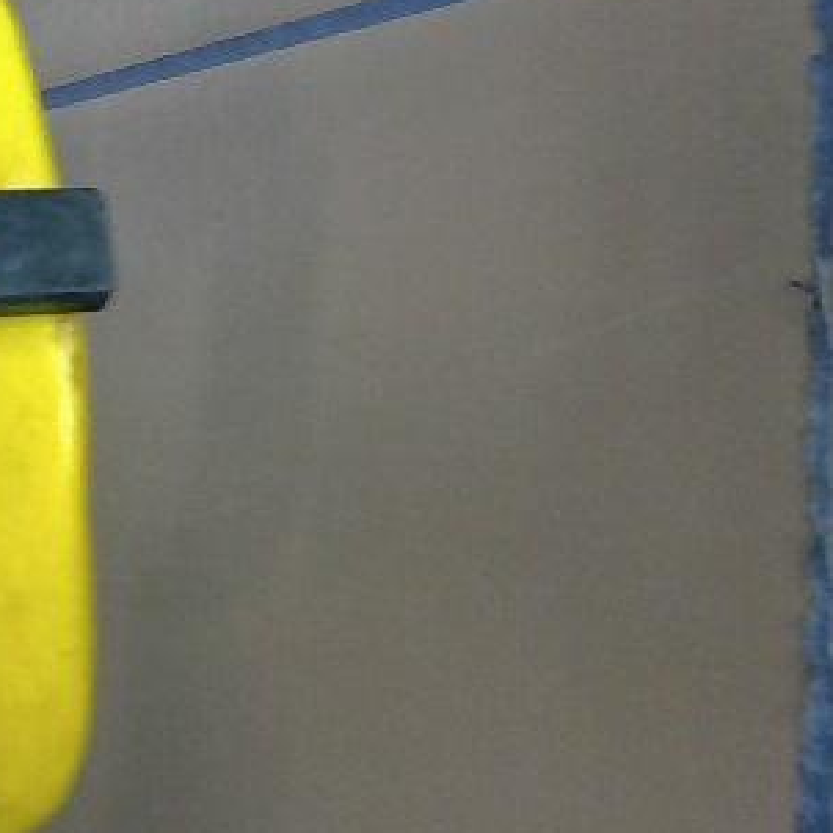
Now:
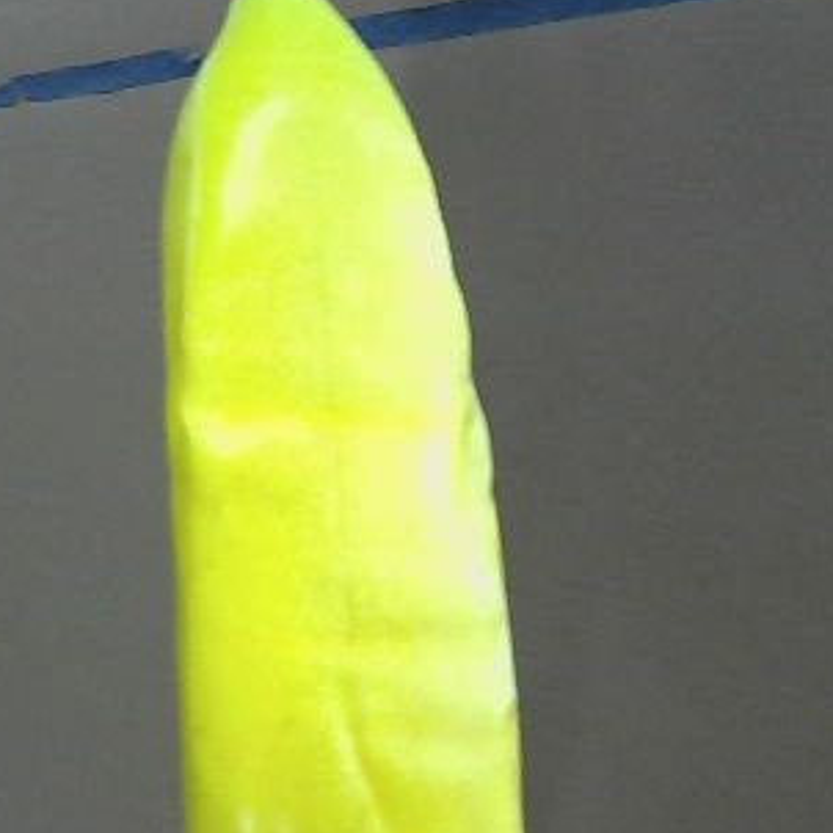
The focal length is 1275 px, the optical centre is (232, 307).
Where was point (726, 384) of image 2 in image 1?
out of view
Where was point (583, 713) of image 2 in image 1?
out of view
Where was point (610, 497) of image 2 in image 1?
out of view
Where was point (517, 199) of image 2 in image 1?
out of view
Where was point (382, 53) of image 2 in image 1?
out of view
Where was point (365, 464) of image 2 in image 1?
out of view
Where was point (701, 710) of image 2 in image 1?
out of view
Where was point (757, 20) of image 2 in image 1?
out of view
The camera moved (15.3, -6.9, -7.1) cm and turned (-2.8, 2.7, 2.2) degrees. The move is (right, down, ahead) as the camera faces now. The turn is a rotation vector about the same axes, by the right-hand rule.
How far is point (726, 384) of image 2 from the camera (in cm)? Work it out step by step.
In image 1: out of view, so can't triangulate
Estimated depth ≈ 29.1 cm
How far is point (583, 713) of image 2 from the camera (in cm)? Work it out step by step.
In image 1: out of view, so can't triangulate
Estimated depth ≈ 29.6 cm
